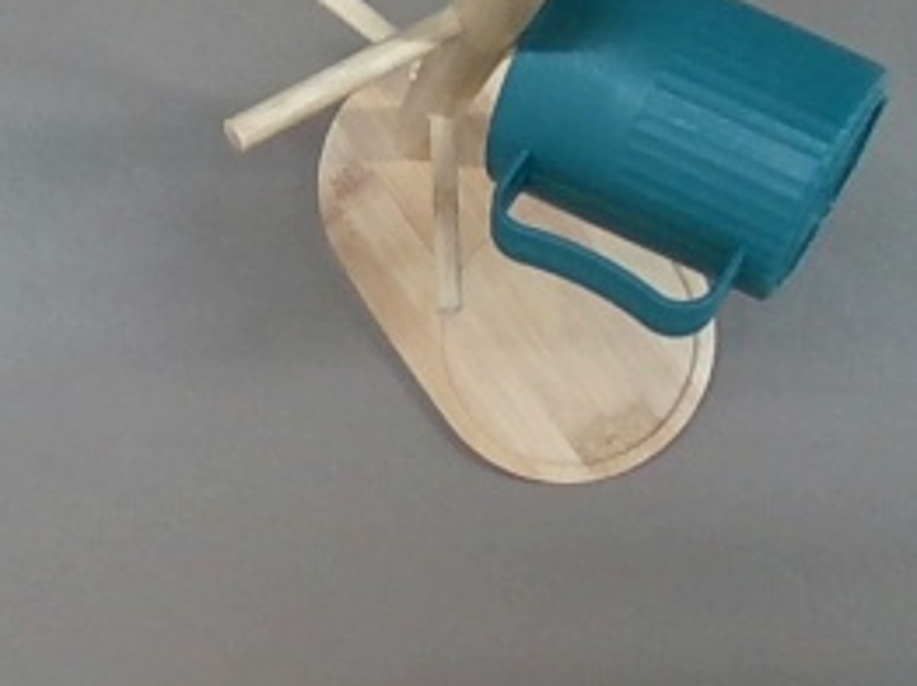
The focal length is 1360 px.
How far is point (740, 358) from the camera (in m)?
0.645
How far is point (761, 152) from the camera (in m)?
0.384
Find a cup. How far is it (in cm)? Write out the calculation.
Position in the image: (673, 113)
Edge pixels: (509, 69), (816, 222)
Apparent span = sqrt((816 - 509)^2 + (222 - 69)^2) = 343 px
Real span: about 10.0 cm
Depth = focal length * real span / apparent span = 1360 * 10.0 / 343 = 39.7 cm
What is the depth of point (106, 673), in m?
0.647
